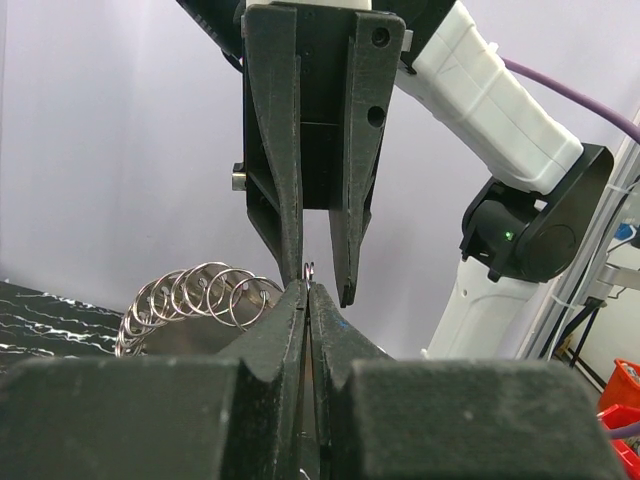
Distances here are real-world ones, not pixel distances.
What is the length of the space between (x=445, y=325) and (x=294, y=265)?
0.32 m

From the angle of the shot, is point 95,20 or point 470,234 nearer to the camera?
point 470,234

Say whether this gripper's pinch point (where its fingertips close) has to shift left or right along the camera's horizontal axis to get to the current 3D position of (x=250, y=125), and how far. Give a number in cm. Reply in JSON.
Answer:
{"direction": "left", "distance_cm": 2.9}

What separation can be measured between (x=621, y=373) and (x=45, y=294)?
2650 millimetres

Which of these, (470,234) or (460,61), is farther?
(470,234)

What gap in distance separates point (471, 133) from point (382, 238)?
38.5 centimetres

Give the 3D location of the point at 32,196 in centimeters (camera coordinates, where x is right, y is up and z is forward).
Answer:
(-51.1, 8.5, 70.7)

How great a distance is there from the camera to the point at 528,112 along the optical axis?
31.5 cm

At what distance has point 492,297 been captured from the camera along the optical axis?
383mm

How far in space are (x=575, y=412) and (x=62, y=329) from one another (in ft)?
2.51

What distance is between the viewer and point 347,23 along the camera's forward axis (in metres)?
0.17

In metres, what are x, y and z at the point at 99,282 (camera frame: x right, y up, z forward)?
(-0.407, -0.075, 0.742)

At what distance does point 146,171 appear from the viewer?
0.67 meters

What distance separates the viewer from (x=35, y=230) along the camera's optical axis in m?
0.73

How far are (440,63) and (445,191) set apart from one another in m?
0.41

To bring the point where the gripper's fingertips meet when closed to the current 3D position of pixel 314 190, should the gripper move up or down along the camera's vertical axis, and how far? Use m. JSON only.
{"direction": "up", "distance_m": 0.047}

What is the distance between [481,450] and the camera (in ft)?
0.10

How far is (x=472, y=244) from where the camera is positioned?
1.311 ft

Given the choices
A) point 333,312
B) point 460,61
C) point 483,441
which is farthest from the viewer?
point 460,61

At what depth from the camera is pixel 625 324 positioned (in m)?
2.47

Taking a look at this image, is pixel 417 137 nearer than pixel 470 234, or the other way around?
pixel 470 234

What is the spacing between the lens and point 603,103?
607mm

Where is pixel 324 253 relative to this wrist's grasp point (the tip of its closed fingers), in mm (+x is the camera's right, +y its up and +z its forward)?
(23, 0, 558)

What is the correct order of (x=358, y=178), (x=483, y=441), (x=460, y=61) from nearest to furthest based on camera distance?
(x=483, y=441) < (x=358, y=178) < (x=460, y=61)

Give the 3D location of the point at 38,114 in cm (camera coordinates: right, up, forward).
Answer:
(-46.8, 22.0, 66.0)

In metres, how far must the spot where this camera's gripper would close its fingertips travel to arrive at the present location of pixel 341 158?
0.06

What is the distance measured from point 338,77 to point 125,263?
66.2 centimetres
